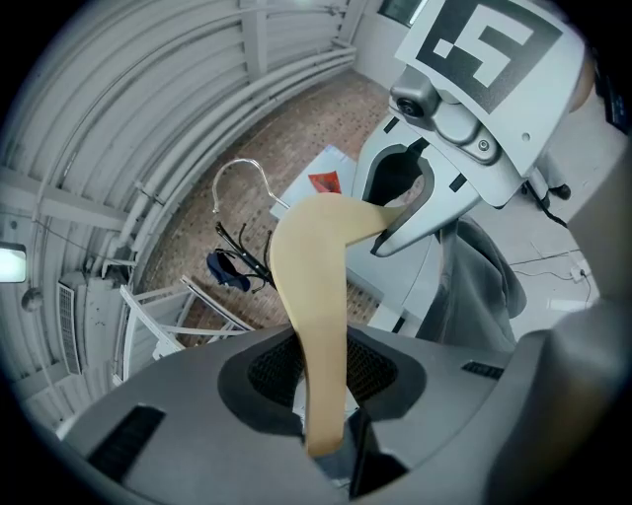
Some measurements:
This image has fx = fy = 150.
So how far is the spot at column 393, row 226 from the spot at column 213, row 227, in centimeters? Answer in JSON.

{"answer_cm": 143.7}

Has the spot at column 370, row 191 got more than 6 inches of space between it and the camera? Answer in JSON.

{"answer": false}

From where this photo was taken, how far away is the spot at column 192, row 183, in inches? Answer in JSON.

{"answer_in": 43.2}

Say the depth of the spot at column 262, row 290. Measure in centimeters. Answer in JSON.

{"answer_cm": 119.5}

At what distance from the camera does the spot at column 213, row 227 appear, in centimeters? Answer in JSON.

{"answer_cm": 114.8}

